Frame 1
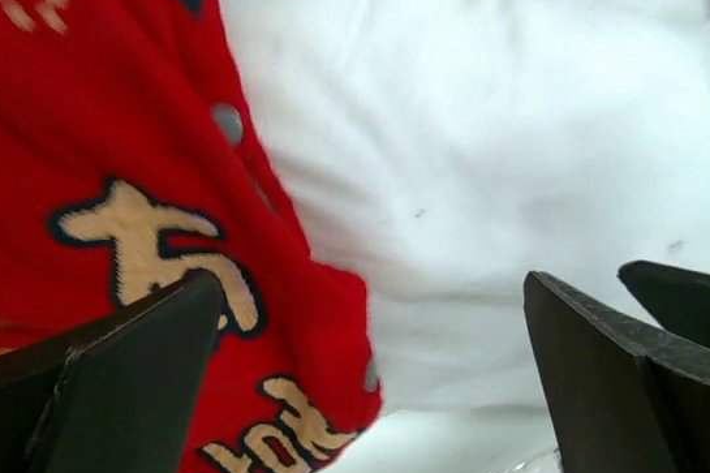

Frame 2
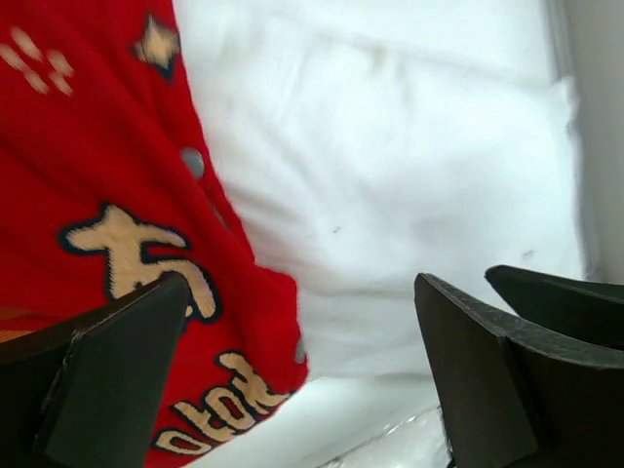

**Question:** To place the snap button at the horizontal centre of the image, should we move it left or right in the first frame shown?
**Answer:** right

